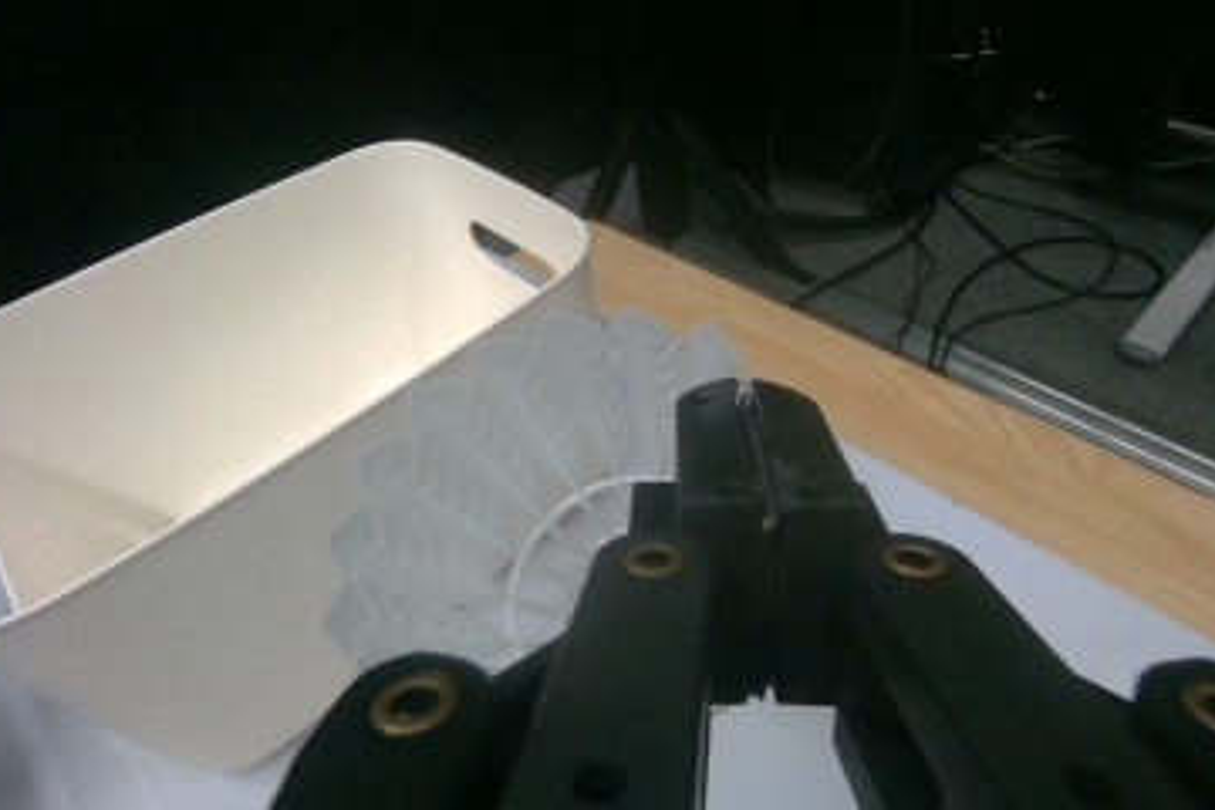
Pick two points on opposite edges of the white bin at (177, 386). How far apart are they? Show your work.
True size: about 28.3 cm
Opposite edges: (32, 685), (397, 141)
Apparent size = sqrt((397 - 32)^2 + (685 - 141)^2) = 655 px
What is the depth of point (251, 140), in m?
1.134
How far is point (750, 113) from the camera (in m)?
1.423
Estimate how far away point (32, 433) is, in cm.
33.3
